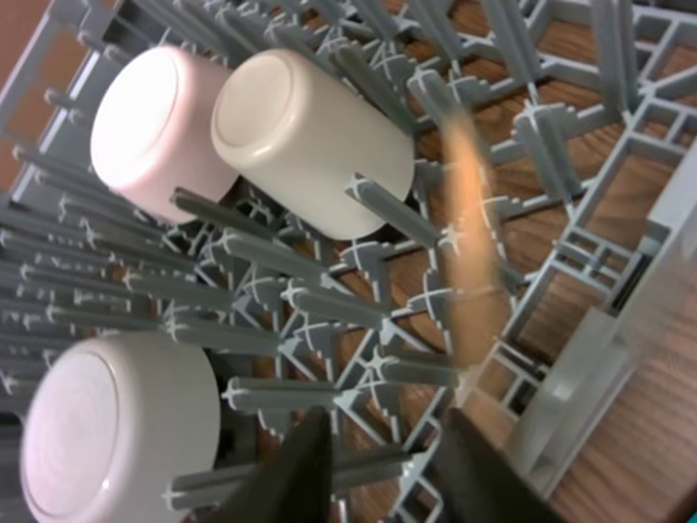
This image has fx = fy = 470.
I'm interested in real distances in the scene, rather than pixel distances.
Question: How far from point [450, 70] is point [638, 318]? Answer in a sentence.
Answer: They're about 19.2 cm apart.

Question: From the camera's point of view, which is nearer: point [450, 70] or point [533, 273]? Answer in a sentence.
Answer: It's point [533, 273].

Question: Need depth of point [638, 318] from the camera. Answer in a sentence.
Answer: I'd say 14.1 cm.

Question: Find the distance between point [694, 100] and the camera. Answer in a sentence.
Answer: Its depth is about 20.7 cm.

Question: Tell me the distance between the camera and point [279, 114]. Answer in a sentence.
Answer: I'd estimate 19.4 cm.

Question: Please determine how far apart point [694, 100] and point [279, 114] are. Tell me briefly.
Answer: About 19.1 cm.

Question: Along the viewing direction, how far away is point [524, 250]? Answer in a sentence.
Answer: It's 23.6 cm away.

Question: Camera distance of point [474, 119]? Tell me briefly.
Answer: Somewhere near 26.8 cm.

